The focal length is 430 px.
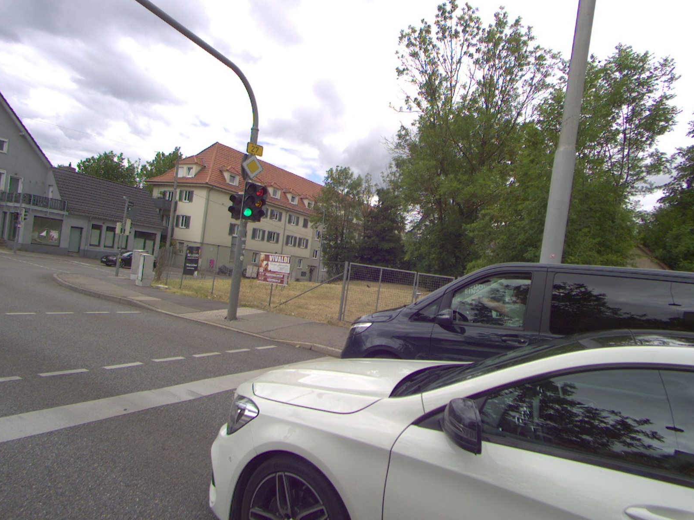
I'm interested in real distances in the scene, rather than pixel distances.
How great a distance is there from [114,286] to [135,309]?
4699mm

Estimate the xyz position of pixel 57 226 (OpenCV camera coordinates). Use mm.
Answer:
(-24543, -2686, 36800)

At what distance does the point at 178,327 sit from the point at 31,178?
37.6 m

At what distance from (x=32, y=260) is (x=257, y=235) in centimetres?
2855

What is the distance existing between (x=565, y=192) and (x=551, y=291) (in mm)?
5241

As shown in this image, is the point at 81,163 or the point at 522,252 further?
the point at 81,163

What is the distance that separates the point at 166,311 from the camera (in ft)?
35.6

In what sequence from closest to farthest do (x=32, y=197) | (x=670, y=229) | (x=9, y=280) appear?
(x=9, y=280) → (x=670, y=229) → (x=32, y=197)

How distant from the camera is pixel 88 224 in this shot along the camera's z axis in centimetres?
3743

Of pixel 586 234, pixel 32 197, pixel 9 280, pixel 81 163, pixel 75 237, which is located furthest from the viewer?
pixel 81 163

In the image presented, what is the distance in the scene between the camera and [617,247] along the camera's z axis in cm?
1074

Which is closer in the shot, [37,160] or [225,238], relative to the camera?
[37,160]

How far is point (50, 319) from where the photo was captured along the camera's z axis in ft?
26.7

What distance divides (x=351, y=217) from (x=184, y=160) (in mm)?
22601

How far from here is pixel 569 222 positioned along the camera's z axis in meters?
9.41

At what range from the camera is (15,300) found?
985cm

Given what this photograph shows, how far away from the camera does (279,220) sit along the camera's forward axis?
58.4 metres

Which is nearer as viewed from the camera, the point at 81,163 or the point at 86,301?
the point at 86,301

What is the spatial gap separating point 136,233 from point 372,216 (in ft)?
80.9

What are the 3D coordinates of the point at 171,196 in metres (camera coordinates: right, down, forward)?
(-20.67, -7.14, 50.82)

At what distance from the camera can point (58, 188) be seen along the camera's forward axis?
3694 centimetres

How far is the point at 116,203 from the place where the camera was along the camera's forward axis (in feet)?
134

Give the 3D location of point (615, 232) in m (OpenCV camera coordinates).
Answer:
(6.68, -0.66, 10.56)
